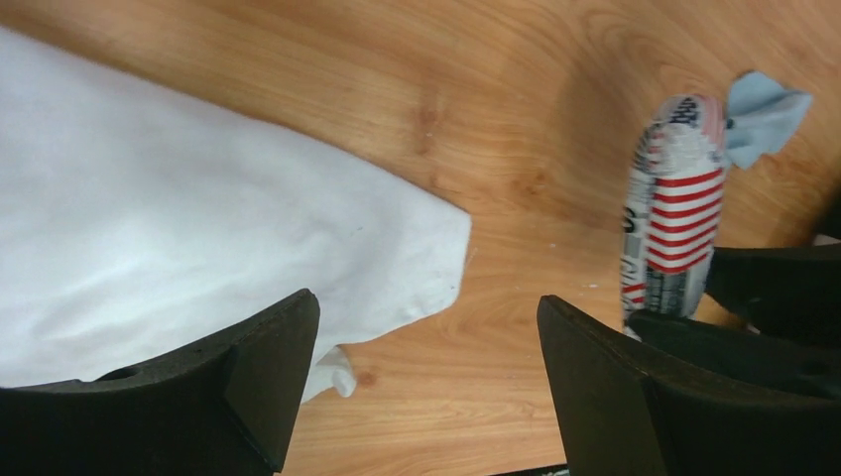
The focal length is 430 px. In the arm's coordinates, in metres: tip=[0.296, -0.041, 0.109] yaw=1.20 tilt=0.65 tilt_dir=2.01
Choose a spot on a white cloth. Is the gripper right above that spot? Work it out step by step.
White cloth: at (179, 218)
Where the gripper would land: (350, 215)
Gap right in the picture ≈ -0.075 m
Gap up in the picture ≈ 0.017 m
Picture right, in the arm's axes = (cos(yaw), sin(yaw)) = (cos(1.20), sin(1.20)) = (0.362, 0.932)
Picture up, in the arm's axes = (-sin(yaw), cos(yaw)) = (-0.932, 0.362)
Move = gap right × picture right + gap up × picture up = -0.075 × (0.362, 0.932) + 0.017 × (-0.932, 0.362) = (-0.043, -0.064) m
New position = tip + move = (0.296, -0.041) + (-0.043, -0.064) = (0.253, -0.105) m
Length of the move = √((-0.043)² + (-0.064)²) = 0.077 m
Lined up (within 0.02 m)? 0.077 ≥ 0.02, so no
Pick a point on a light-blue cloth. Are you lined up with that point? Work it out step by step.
Light-blue cloth: at (766, 111)
Where the gripper would land: (350, 215)
Gap right in the picture ≈ 0.332 m
Gap up in the picture ≈ 0.040 m
Picture right, in the arm's axes = (cos(yaw), sin(yaw)) = (cos(1.20), sin(1.20)) = (0.362, 0.932)
Picture up, in the arm's axes = (-sin(yaw), cos(yaw)) = (-0.932, 0.362)
Move = gap right × picture right + gap up × picture up = 0.332 × (0.362, 0.932) + 0.040 × (-0.932, 0.362) = (0.083, 0.324) m
New position = tip + move = (0.296, -0.041) + (0.083, 0.324) = (0.379, 0.283) m
Length of the move = √(0.083² + 0.324²) = 0.334 m
Lined up (within 0.02 m)? 0.334 ≥ 0.02, so no
